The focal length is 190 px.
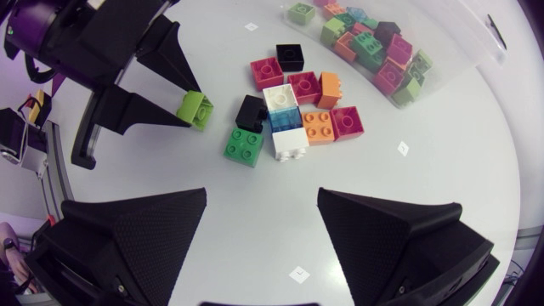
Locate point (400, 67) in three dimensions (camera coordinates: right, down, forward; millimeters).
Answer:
(152, -85, 164)

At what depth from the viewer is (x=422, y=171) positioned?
7.52 inches

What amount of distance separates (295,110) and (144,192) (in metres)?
0.20

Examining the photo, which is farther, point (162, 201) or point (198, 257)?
point (198, 257)

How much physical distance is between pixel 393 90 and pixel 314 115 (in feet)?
0.39

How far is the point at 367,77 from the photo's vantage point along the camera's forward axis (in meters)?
0.23

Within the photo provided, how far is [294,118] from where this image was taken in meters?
0.18

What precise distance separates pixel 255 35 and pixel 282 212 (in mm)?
245

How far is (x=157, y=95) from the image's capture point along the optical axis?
23.7 cm

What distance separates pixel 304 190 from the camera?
0.19 meters

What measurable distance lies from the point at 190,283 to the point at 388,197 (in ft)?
0.81

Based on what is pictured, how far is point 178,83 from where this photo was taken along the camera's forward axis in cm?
17.1

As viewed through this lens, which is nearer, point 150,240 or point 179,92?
point 150,240

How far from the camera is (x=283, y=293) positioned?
16.2cm

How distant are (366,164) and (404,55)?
5.12 inches

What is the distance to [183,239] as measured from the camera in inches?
2.94

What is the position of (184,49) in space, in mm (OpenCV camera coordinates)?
(-124, -146, 259)

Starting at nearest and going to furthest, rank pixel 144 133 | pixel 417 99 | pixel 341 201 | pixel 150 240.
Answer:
pixel 150 240 < pixel 341 201 < pixel 417 99 < pixel 144 133

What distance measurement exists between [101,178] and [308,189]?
284 mm

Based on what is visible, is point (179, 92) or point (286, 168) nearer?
point (286, 168)

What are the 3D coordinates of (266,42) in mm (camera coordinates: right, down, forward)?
(3, -147, 253)

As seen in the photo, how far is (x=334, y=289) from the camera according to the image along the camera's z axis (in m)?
0.16

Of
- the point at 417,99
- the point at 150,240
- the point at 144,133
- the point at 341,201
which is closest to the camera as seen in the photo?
the point at 150,240
